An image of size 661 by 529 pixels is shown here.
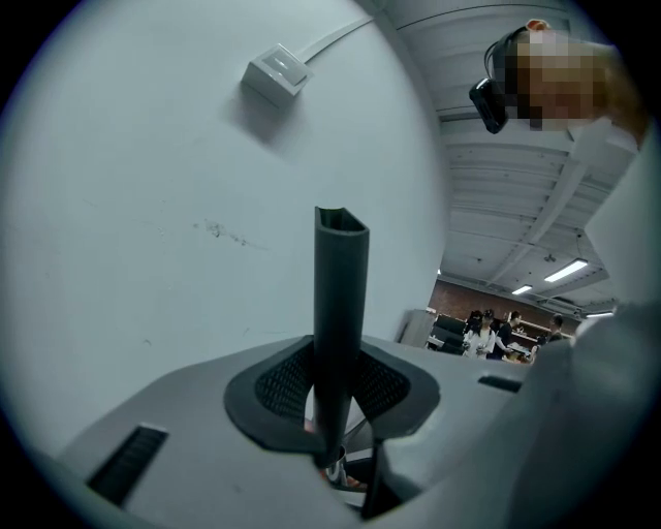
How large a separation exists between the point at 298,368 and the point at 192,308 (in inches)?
8.15

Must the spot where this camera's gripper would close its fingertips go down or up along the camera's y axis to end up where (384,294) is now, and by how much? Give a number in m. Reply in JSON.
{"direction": "down", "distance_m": 0.080}

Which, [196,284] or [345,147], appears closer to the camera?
[196,284]

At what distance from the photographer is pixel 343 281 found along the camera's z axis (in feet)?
0.233

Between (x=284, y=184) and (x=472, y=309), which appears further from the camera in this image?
(x=472, y=309)

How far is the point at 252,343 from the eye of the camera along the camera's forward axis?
0.848ft

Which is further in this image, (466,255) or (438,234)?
(466,255)

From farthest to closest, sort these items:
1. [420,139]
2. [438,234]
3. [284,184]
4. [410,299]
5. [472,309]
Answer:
[472,309] > [438,234] > [410,299] > [420,139] > [284,184]

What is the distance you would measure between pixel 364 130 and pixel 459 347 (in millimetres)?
3708

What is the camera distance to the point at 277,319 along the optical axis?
0.290 meters

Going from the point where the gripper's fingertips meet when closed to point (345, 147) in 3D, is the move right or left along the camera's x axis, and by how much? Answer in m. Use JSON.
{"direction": "right", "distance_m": 0.025}

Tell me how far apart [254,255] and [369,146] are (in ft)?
1.336

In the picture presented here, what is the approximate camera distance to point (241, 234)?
215 millimetres

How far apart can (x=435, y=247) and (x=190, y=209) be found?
1510mm

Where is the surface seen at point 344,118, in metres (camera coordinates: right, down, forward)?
(0.031, -0.340, 0.288)

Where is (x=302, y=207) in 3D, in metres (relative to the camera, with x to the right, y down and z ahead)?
(-0.054, -0.103, 0.278)

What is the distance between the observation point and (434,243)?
115.5 centimetres

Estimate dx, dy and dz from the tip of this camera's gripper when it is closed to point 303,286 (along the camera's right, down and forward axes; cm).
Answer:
(-6.6, -0.3, 20.8)

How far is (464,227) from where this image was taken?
2.413 meters

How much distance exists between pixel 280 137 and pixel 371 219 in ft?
1.025

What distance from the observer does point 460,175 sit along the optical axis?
145.0 cm

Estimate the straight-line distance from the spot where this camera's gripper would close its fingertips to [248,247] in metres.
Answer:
0.196

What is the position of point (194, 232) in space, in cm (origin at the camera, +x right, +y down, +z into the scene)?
(-18.3, -4.0, 16.8)

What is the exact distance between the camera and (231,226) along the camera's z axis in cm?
20.2

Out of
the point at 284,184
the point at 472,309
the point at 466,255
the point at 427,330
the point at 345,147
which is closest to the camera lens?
the point at 284,184

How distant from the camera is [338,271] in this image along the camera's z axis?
0.070 metres

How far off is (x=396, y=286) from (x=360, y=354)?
670 millimetres
